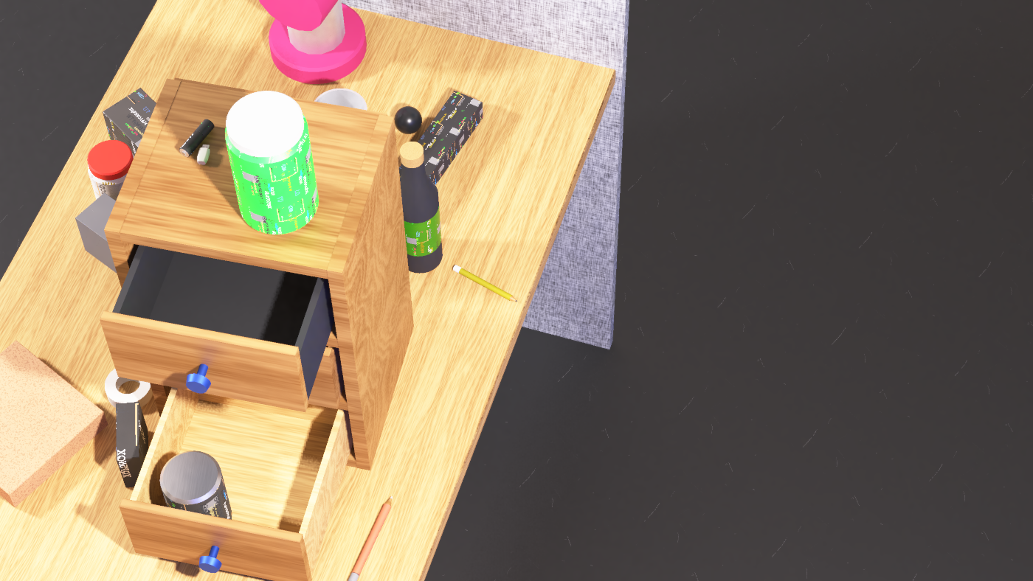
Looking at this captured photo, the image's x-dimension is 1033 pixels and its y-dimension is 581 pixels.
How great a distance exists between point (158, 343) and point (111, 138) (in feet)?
2.37

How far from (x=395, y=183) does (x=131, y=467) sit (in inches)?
19.57

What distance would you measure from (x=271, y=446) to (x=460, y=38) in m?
0.74

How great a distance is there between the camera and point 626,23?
2.95 metres

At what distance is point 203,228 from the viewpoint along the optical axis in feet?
7.63

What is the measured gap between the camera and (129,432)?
8.544 ft

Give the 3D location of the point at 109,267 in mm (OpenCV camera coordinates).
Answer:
(-553, -32, 2832)

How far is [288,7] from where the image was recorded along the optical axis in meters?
2.90

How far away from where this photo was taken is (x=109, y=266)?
111.41 inches

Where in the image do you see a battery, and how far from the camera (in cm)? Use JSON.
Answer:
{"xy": [196, 138], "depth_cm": 238.0}

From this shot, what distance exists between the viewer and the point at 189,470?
2507 millimetres

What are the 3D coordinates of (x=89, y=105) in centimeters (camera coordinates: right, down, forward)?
(-81.2, -35.3, 396.4)

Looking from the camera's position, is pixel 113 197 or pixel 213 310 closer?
pixel 213 310

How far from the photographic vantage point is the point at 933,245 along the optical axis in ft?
12.33

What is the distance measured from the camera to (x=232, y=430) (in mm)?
2665

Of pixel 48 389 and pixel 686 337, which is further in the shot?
pixel 686 337

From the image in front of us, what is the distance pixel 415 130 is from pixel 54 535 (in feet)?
2.51

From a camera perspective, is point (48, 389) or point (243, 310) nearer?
point (243, 310)
